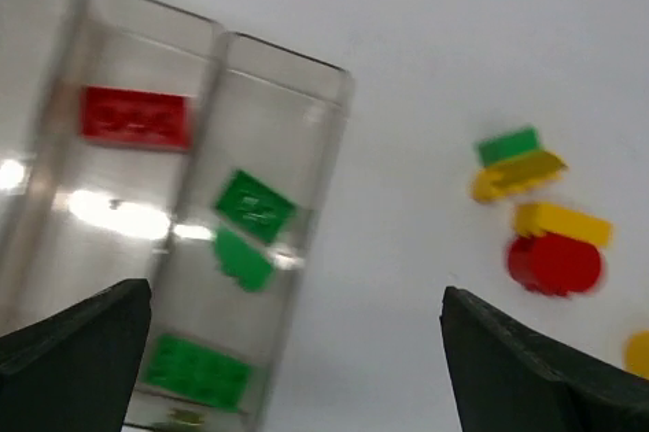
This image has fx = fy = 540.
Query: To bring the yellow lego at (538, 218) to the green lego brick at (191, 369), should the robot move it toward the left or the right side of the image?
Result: Left
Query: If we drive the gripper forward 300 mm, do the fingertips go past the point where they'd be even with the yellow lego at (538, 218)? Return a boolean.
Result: True
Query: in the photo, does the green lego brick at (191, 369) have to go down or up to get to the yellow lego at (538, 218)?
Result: Up
